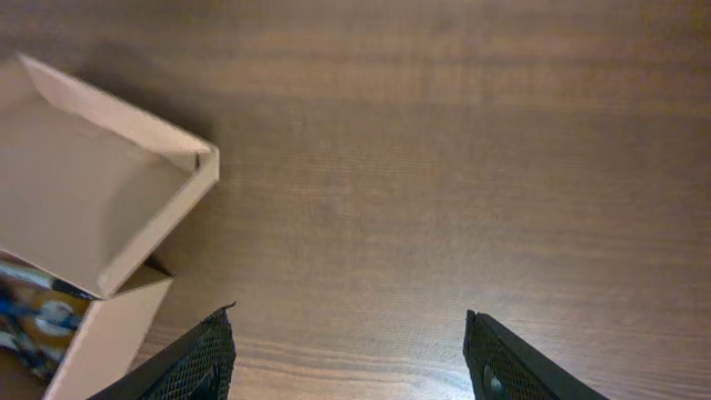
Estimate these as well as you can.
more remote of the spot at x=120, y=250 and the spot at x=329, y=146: The spot at x=329, y=146
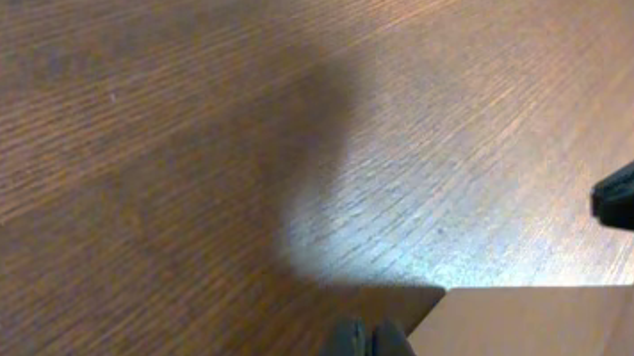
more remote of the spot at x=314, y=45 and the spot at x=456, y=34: The spot at x=456, y=34
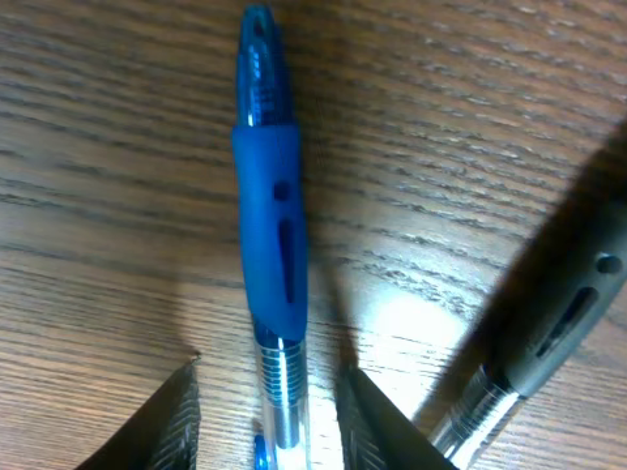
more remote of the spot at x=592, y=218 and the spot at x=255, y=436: The spot at x=255, y=436
